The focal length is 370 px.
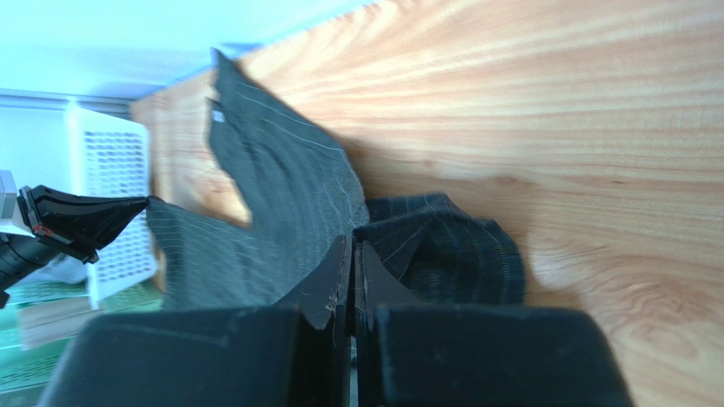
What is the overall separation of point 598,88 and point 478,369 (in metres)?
0.142

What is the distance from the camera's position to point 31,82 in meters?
0.581

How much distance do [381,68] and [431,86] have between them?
0.040m

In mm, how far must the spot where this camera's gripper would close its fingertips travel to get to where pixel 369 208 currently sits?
76

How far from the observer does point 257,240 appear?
349mm

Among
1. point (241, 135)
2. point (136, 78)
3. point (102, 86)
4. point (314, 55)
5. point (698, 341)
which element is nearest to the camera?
point (698, 341)

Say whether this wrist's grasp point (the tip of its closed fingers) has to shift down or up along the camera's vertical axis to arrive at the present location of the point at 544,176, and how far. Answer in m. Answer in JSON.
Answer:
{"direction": "up", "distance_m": 0.028}

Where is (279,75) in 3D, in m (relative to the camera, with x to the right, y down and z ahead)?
(-0.064, -0.105, 0.302)

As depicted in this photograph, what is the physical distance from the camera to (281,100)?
0.991 ft

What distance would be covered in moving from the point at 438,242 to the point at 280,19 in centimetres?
20.1

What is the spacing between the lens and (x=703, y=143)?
0.114 meters

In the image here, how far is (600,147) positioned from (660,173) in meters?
0.021

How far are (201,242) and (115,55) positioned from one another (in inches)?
9.16

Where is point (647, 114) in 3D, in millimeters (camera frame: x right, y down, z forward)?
(99, -30, 124)

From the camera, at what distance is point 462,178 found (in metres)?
0.181

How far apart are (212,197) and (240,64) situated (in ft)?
0.559

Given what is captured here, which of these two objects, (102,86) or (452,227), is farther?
(102,86)

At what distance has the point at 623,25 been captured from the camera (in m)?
0.127

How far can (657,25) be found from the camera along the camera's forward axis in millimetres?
120

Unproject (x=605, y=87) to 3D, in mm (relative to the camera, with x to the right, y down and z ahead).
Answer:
(91, -42, 132)

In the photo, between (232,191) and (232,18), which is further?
(232,191)

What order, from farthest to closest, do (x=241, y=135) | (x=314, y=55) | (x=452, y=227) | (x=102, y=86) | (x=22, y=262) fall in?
(x=102, y=86)
(x=22, y=262)
(x=241, y=135)
(x=314, y=55)
(x=452, y=227)

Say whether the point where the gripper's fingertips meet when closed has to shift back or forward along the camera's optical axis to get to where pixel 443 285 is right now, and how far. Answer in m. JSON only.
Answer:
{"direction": "forward", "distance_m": 0.039}

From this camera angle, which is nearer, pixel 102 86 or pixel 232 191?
pixel 232 191

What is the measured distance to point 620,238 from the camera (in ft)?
0.436

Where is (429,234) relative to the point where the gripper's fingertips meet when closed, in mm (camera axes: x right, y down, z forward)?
(37, -1, 35)

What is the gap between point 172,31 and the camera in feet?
1.025
